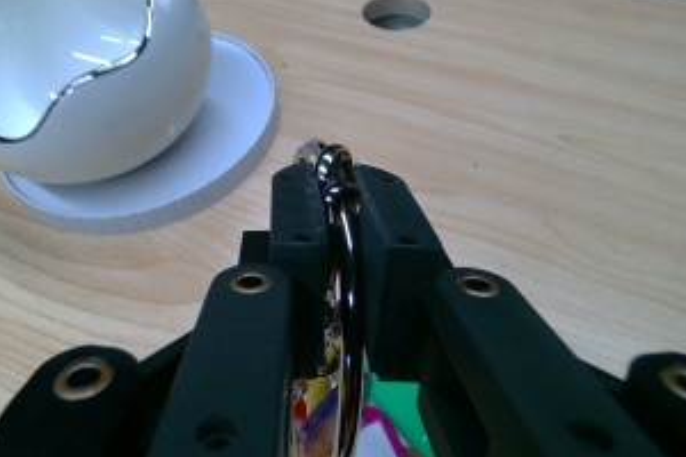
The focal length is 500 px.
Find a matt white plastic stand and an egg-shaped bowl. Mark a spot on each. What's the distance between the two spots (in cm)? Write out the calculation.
Matt white plastic stand: at (209, 149), depth ≈ 27.0 cm
Egg-shaped bowl: at (53, 58), depth ≈ 28.6 cm
Gap across the image ≈ 10.7 cm
Depth gap = 28.6 - 27.0 = 1.6 cm
Straight-line distance = √(gap across the image² + depth gap²) = √(10.7² + 1.6²) = 10.8 cm
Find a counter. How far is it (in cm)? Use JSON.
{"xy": [609, 131], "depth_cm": 27.1}
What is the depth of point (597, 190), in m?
0.247
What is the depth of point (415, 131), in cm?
28.5
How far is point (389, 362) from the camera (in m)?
0.082
